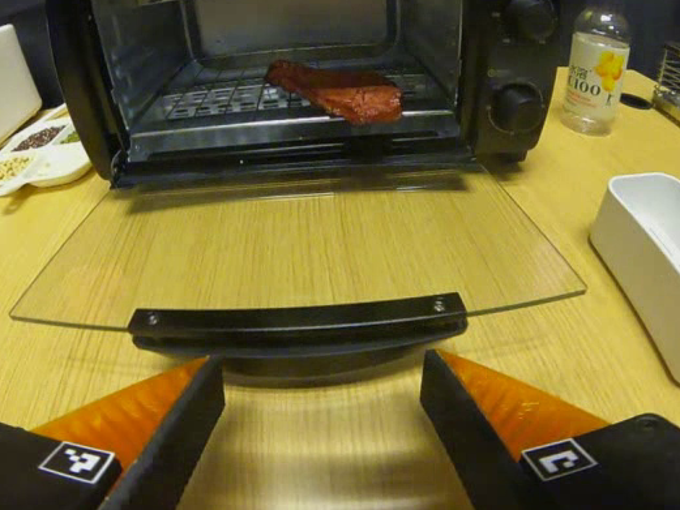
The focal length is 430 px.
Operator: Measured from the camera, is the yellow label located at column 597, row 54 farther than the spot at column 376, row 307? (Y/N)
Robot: Y
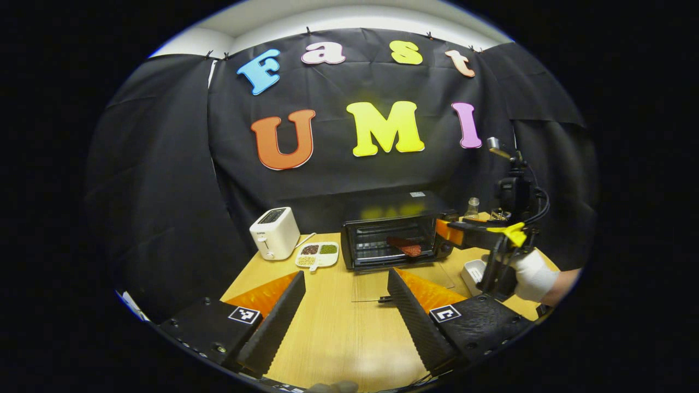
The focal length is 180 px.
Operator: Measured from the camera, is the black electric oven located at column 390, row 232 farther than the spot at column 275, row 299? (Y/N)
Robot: Y
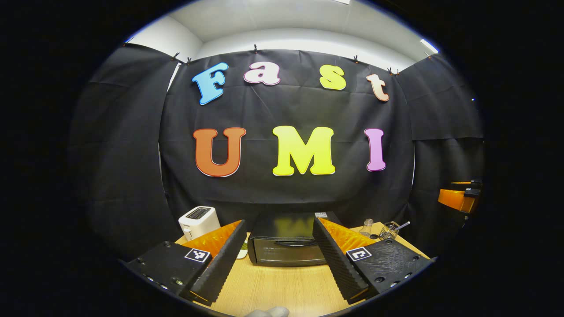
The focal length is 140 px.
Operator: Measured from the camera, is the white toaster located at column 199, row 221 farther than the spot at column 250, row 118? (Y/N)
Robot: N
